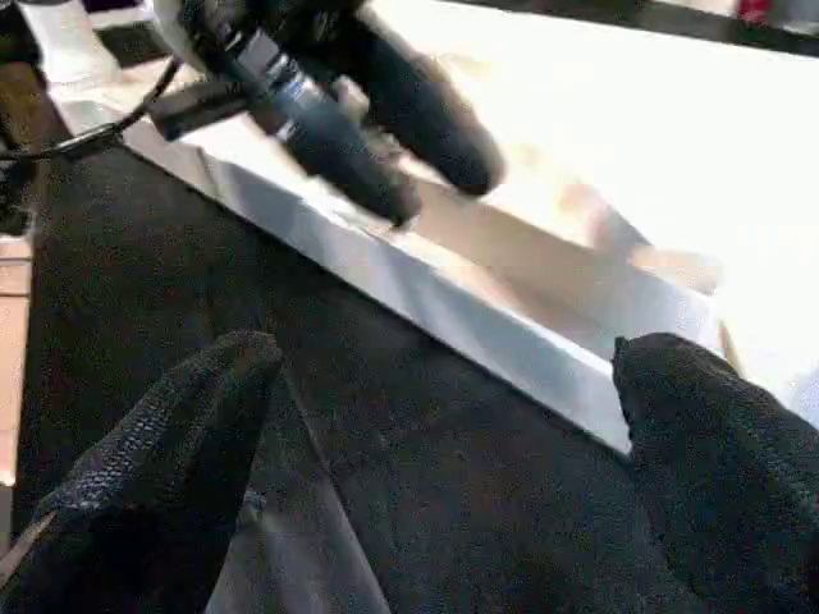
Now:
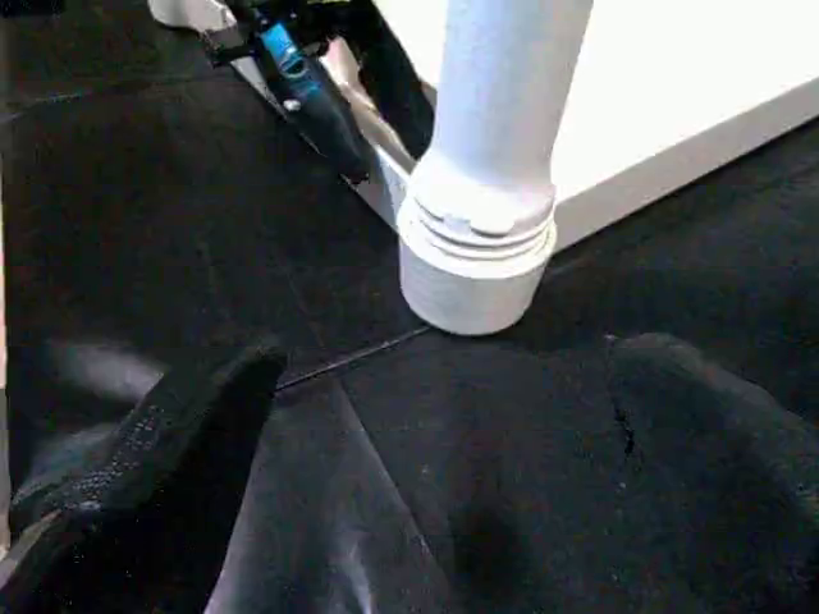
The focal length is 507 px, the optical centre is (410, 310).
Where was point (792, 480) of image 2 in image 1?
on the gripper
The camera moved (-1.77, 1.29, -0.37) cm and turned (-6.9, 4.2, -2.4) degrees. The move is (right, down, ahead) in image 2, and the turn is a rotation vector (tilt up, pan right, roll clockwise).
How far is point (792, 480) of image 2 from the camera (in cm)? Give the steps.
In image 1: it moves with the camera, so can't triangulate
Depth by eye: about 6.2 cm
